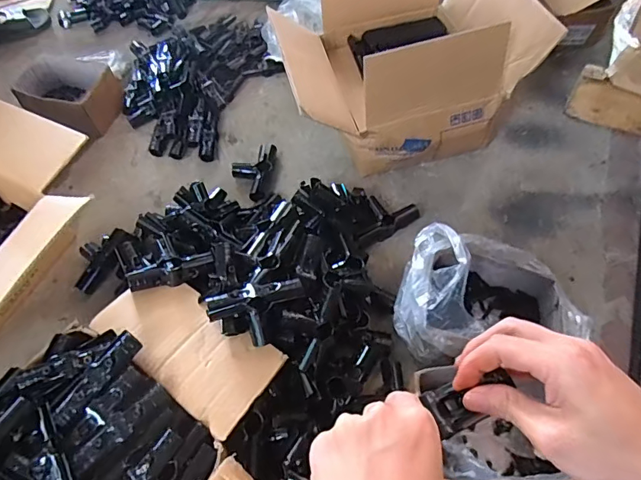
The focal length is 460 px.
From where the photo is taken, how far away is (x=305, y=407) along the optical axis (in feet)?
2.102

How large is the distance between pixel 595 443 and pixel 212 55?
1102 millimetres

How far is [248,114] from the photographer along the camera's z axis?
1.082m

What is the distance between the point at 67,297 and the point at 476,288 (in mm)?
758

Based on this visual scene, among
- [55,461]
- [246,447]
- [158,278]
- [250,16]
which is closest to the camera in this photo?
[55,461]

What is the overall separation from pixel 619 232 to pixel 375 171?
0.465 metres

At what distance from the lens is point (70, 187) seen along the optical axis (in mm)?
979

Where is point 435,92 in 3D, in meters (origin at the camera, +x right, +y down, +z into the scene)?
(0.208, -0.269, 0.861)

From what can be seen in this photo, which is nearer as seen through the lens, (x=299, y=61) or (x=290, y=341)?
(x=290, y=341)

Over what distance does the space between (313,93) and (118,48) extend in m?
0.725

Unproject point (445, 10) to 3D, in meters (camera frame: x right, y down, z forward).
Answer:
(0.271, -0.502, 1.036)

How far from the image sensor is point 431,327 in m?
0.682

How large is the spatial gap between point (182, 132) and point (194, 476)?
0.718 meters

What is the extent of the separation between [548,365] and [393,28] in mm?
961

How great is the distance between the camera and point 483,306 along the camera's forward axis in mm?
809

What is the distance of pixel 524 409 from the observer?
1.035 ft

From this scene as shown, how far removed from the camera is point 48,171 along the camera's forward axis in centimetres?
80.7

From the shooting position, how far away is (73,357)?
1.983ft

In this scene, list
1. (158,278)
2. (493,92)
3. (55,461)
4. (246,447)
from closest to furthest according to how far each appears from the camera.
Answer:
1. (55,461)
2. (246,447)
3. (158,278)
4. (493,92)

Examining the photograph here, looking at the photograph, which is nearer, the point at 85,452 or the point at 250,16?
the point at 85,452

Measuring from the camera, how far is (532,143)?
1034 mm

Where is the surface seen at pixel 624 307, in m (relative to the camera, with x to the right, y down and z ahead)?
(0.502, 0.112, 0.803)

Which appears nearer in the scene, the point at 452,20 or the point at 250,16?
the point at 452,20
